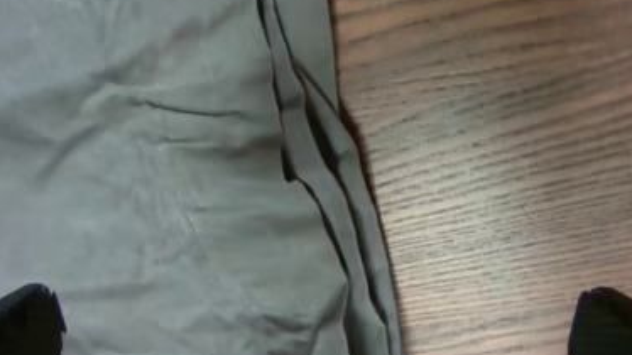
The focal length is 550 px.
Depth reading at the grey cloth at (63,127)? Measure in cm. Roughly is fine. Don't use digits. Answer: twenty-one centimetres
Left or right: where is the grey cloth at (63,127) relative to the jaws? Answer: left
